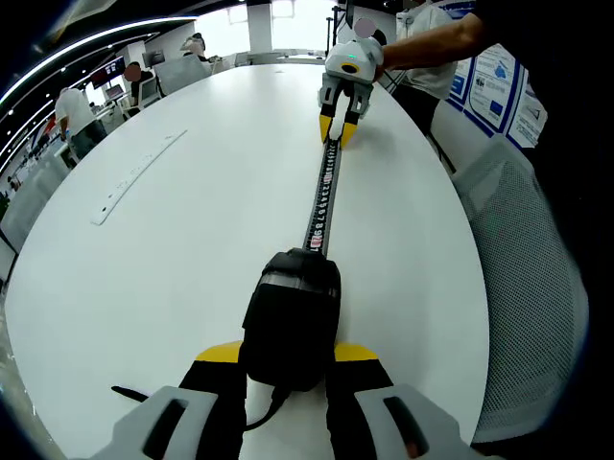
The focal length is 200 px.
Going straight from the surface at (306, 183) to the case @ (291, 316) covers 202 millimeters.
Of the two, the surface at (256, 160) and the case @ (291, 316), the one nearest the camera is the case @ (291, 316).
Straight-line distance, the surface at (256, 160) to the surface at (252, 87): 566 millimeters.
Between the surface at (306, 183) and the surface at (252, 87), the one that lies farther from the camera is the surface at (252, 87).
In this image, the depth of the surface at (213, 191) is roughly 248 millimeters.
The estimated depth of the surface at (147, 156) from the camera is 322 millimeters.
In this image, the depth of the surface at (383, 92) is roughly 645 millimeters.
